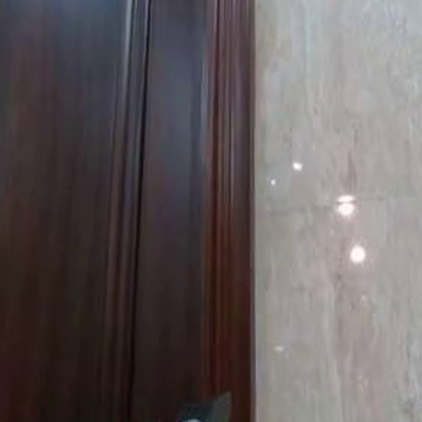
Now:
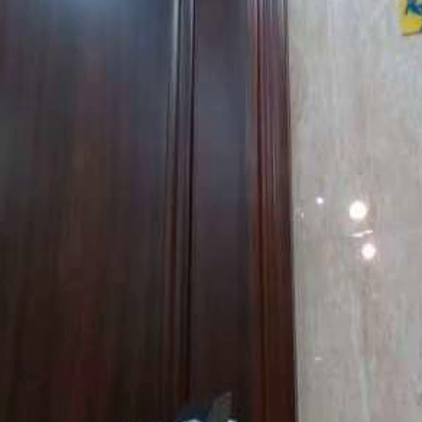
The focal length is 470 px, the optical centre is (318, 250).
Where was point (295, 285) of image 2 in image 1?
[256, 265]
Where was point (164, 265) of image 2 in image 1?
[107, 243]
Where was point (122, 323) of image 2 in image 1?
[56, 310]
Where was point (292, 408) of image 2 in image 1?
[248, 416]
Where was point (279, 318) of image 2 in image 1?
[234, 305]
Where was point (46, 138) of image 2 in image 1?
out of view
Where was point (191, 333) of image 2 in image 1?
[137, 323]
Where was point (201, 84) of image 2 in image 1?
[157, 34]
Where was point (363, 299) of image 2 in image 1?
[338, 284]
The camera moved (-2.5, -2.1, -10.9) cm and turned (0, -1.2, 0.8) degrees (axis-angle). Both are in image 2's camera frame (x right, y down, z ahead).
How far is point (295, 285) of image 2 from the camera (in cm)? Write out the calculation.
Same point in image 1: (256, 265)
Lens distortion: small, but non-square pixels can throw off triangulation
Depth by eye ~ 60.9 cm
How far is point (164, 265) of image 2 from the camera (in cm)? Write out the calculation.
Same point in image 1: (107, 243)
Lens distortion: small
Corrected for the turn = (107, 243) rotated by (0, 1.2, -0.8) degrees = (119, 246)
Shift in x = 119 - 164 = -45 px
Pixels from centre = 119 - 318 = -199 px
Depth = (focal length * move right - pixels from centre * move ahead) / shift = (470 * (-2.5) - (-199) * (-10.9)) / (-45) = (-1175 - 2169.1) / (-45) = -3344.1 / (-45) = 74.3 cm
